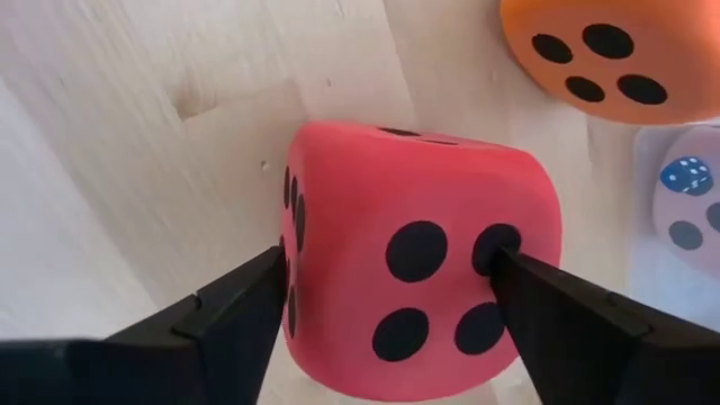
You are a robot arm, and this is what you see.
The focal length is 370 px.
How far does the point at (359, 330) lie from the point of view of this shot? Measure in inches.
It's 3.9 inches away.
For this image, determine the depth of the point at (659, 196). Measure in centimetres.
I'd estimate 20.6 centimetres.
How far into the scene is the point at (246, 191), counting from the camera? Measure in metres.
0.150 metres from the camera.
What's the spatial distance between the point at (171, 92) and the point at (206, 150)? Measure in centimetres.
2.4 centimetres
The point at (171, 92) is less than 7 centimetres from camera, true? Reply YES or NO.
NO.
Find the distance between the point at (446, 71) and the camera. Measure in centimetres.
15.7 centimetres from the camera.
